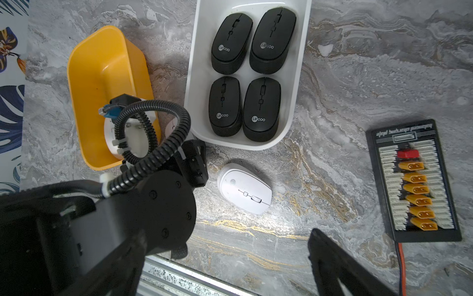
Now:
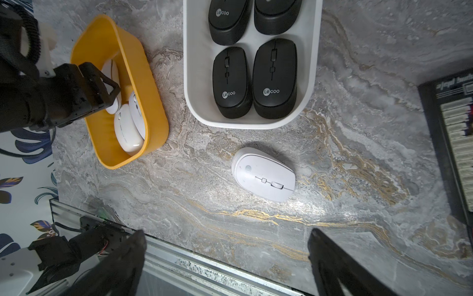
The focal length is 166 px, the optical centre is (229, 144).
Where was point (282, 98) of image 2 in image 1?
[266, 126]
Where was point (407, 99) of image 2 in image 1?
[358, 140]
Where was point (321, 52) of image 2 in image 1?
[300, 94]
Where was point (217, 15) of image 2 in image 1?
[219, 49]
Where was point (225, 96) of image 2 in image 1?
[218, 117]
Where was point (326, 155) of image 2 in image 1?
[298, 177]
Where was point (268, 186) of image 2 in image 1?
[249, 199]
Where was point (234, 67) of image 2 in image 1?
[229, 94]
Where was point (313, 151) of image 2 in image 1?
[288, 172]
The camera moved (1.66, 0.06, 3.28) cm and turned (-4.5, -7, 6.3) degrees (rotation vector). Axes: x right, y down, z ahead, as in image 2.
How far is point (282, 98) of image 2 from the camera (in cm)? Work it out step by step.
Same point in image 1: (266, 126)
Lens distortion: small
Without the rotation = (266, 126) rotated by (4.5, 7, -6.3) degrees = (286, 106)
Disparity in y = 106 − 98 = 8 px, too small to triangulate
Estimated depth ≈ 21.3 cm
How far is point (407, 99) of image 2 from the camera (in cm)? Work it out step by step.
Same point in image 1: (358, 140)
Lens distortion: small
Without the rotation = (358, 140) rotated by (4.5, 7, -6.3) degrees = (393, 109)
Disparity in x = 393 − 407 = -14 px
Pixels from centre = 393 − 229 = 164 px
Depth = (focal length × move right − pixels from centre × move ahead) ÷ disparity = (166 × 1.66 − 164 × 3.28) ÷ (-14) = (275.56 − 537.92) ÷ (-14) = -262.36 ÷ (-14) = 18.7 cm
